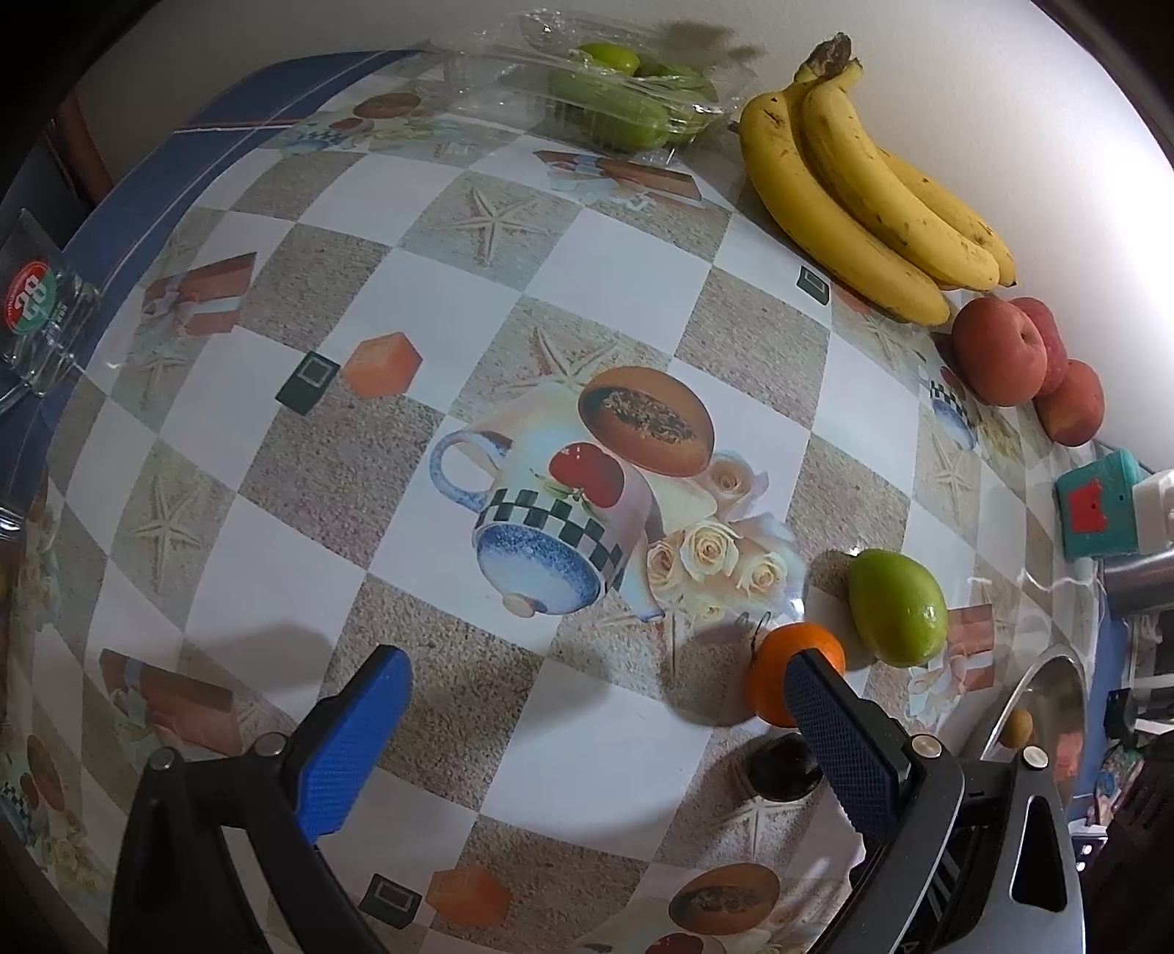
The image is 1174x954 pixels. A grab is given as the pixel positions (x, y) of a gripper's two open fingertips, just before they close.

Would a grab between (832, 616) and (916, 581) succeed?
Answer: Yes

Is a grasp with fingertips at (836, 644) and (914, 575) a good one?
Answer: Yes

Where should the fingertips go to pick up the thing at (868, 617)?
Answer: [[894, 528], [895, 696]]

